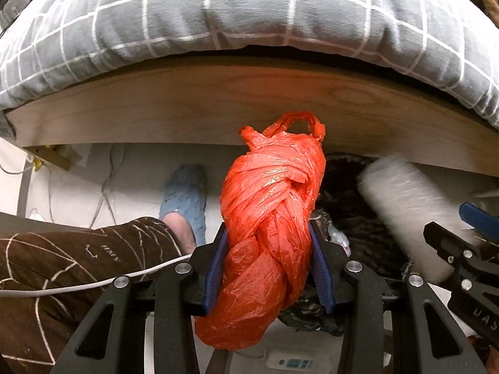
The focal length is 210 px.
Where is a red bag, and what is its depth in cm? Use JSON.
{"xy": [269, 227], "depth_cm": 9.3}
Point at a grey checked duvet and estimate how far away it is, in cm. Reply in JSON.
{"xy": [255, 12], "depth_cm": 9.2}
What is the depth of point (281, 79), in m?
0.172
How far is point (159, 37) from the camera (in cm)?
10.4
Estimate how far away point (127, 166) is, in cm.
54.4
